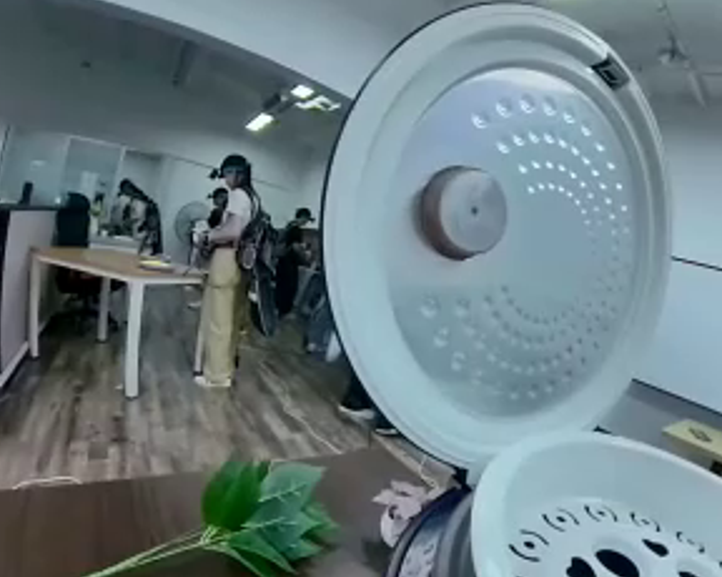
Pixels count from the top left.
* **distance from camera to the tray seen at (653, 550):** 0.124 m.
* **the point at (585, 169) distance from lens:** 0.211 m.
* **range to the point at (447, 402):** 0.185 m.
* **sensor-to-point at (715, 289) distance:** 1.681 m.
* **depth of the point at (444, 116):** 0.175 m.
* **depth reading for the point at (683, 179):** 2.266 m.
